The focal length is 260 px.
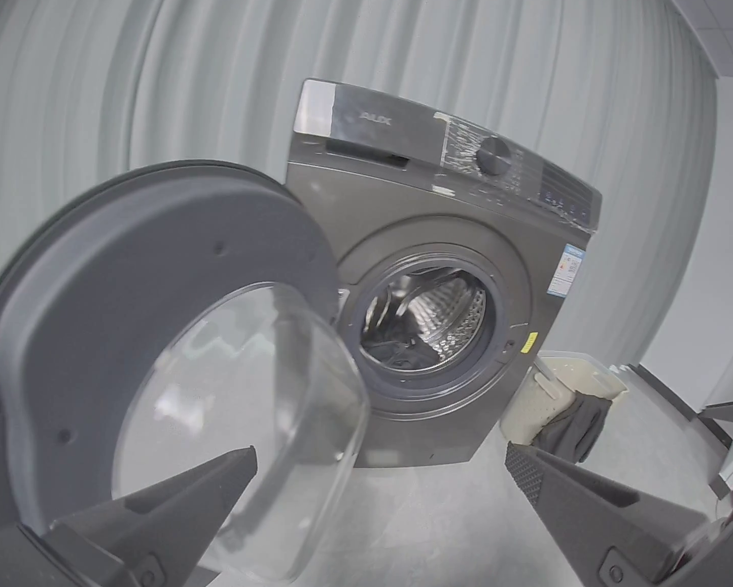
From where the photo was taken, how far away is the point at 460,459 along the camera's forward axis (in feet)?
2.269

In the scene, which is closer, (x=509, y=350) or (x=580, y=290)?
(x=509, y=350)

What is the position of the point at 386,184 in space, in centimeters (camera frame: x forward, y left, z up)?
(37.7, -2.8, 16.2)

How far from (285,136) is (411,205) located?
0.666 m

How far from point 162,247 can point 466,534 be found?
2.759ft

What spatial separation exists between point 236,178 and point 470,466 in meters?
0.946

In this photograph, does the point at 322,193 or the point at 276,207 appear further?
the point at 322,193

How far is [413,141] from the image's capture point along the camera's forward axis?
1.147 ft

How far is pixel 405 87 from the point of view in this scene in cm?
79.2

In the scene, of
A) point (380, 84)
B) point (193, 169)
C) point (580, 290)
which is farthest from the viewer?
point (580, 290)

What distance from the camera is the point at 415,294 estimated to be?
783 mm

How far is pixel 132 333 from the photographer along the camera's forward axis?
4.02 inches

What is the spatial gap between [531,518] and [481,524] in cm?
18.6

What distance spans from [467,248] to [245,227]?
0.380m

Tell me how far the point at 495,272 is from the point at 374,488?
63.2 cm

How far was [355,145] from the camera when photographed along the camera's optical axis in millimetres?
345

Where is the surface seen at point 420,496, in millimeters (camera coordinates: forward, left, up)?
(600, -148, -563)

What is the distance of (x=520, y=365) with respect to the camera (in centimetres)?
55.6

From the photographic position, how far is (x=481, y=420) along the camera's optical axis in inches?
24.40

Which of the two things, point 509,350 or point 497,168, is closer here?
point 497,168

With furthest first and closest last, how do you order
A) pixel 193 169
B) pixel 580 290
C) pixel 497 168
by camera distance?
pixel 580 290
pixel 497 168
pixel 193 169

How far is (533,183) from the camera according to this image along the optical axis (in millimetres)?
388

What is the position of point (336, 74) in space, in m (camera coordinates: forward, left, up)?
(0.725, 0.102, 0.716)
